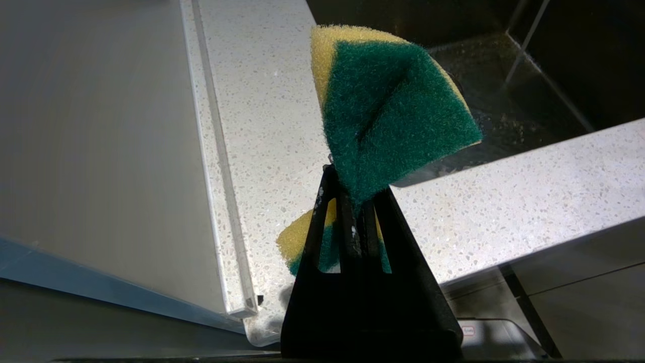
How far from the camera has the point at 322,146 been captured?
36.2 centimetres

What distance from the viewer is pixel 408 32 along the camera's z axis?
2.229ft

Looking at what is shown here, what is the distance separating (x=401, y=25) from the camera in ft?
2.166

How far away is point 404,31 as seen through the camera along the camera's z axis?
2.212 feet

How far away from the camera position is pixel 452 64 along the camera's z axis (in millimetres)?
721

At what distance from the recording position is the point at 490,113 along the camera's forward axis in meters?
0.646

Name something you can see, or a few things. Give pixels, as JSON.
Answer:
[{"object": "sponge", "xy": [393, 111]}]
